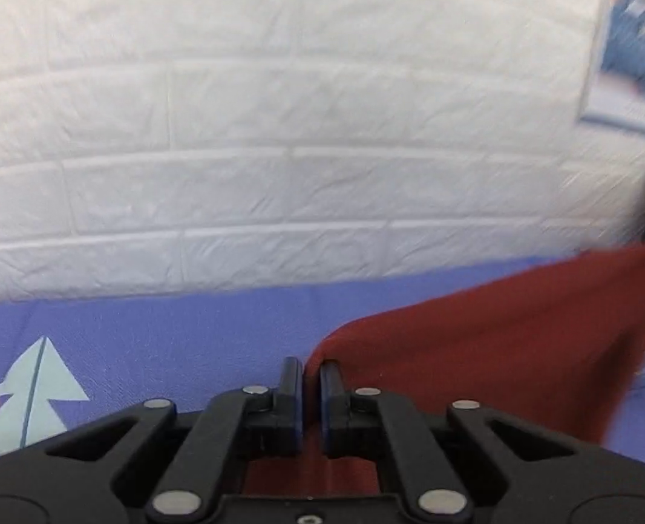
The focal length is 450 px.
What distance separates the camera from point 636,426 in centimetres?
26.8

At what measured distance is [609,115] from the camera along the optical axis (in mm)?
395

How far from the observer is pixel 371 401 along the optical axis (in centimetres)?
10.5

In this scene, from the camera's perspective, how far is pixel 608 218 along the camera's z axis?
1.583ft

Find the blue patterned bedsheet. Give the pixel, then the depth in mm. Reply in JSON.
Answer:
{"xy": [155, 334], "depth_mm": 318}

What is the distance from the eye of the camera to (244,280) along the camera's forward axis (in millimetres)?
412

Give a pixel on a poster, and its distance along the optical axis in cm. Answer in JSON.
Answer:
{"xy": [642, 32], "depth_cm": 33.9}

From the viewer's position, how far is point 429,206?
0.411m

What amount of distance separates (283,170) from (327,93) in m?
0.073

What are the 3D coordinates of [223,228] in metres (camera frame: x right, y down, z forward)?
(-0.084, -0.029, 0.377)

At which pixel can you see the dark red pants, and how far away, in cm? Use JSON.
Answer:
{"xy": [500, 353], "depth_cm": 16.9}

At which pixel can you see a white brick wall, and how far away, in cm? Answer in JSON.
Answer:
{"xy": [239, 123], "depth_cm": 32.7}

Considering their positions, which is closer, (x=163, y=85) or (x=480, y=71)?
(x=163, y=85)

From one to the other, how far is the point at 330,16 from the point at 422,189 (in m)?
0.177

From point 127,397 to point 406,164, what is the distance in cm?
28.9

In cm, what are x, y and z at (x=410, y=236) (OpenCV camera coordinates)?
(8.5, -2.5, 42.6)

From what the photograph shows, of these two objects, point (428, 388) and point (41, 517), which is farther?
point (428, 388)

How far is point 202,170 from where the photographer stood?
1.124 feet

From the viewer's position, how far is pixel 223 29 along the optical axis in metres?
0.282

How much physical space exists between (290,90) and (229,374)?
21.1cm

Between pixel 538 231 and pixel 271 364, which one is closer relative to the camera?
pixel 271 364
